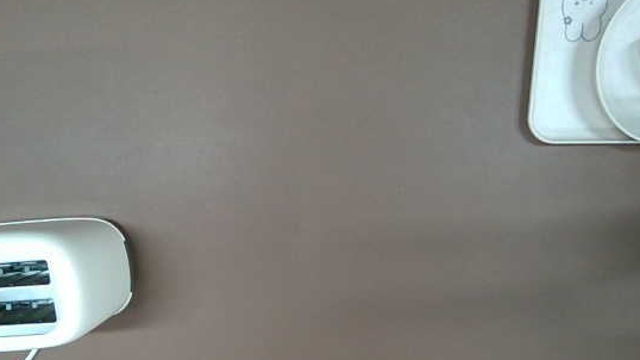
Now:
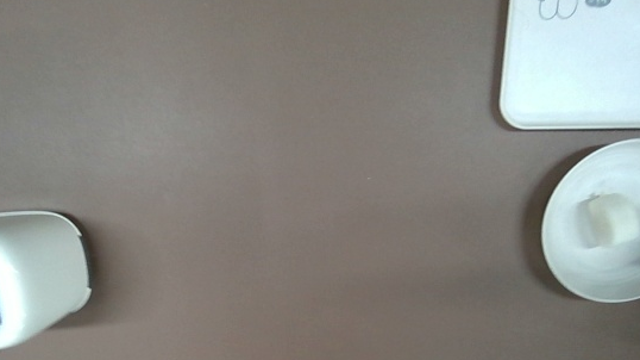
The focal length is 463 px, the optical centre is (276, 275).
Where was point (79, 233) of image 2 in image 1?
[123, 238]
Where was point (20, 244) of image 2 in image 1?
[76, 247]
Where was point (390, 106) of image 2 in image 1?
[424, 121]
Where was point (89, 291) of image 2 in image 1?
[131, 295]
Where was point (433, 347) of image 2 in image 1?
[462, 353]
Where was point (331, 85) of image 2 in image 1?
[367, 101]
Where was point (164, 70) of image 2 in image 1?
[210, 86]
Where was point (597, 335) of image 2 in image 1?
[623, 343]
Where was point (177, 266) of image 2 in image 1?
[216, 272]
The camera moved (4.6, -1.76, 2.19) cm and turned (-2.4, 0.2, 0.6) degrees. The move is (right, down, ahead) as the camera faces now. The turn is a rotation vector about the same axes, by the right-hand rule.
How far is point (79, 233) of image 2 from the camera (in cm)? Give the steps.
Same point in image 1: (123, 238)
Lens distortion: small
Corrected for the turn = (123, 238) rotated by (2.4, -0.2, -0.6) degrees = (120, 220)
Disparity in x = 120 - 79 = 41 px
Pixels from centre = 120 - 276 = -156 px
Depth = (focal length * move right - pixels from centre * move ahead) / disparity = (463 * 4.6 - (-156) * 2.19) / 41 = (2129.8 - (-341.64)) / 41 = 2471.44 / 41 = 60.3 cm
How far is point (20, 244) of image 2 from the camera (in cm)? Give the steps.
Same point in image 1: (76, 247)
Lens distortion: small
Corrected for the turn = (76, 247) rotated by (2.4, -0.2, -0.6) degrees = (73, 230)
Disparity in x = 73 - 20 = 53 px
Pixels from centre = 73 - 276 = -203 px
Depth = (focal length * move right - pixels from centre * move ahead) / disparity = (463 * 4.6 - (-203) * 2.19) / 53 = (2129.8 - (-444.57)) / 53 = 2574.37 / 53 = 48.6 cm
